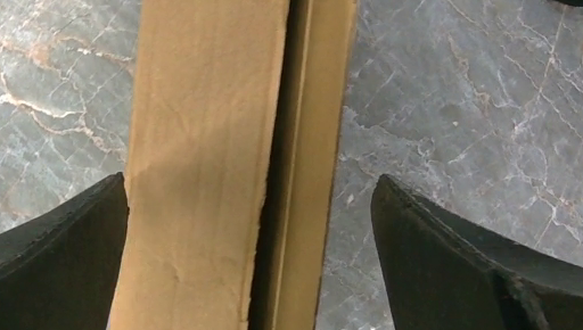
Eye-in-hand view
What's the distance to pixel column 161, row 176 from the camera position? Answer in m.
0.165 m
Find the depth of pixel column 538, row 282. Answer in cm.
7.4 cm
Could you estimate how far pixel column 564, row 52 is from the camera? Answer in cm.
29.4 cm
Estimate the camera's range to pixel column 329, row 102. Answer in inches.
5.9 in
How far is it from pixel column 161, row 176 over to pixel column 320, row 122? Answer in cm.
5.7 cm
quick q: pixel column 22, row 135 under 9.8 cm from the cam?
no
